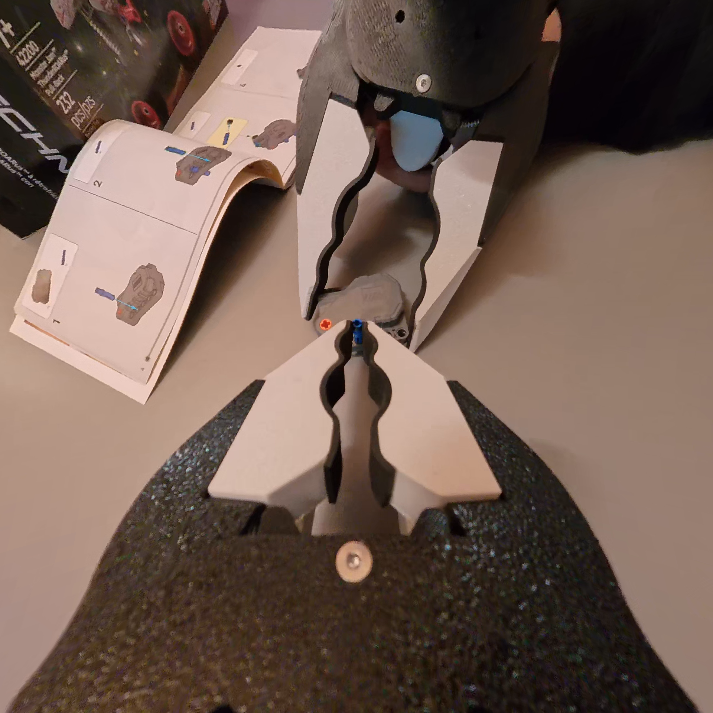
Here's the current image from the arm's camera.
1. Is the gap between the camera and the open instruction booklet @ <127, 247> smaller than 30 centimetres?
Yes.
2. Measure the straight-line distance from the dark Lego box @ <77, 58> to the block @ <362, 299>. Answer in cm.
25.2 centimetres.
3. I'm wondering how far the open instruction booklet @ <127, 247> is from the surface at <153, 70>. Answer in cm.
18.1 centimetres.
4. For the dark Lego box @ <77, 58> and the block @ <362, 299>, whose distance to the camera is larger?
The dark Lego box.
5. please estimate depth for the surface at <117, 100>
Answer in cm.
22.6 centimetres.
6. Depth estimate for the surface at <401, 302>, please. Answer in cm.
16.1 centimetres.
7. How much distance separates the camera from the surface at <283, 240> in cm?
21.3 centimetres.
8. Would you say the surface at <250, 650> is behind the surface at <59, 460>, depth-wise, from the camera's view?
No.
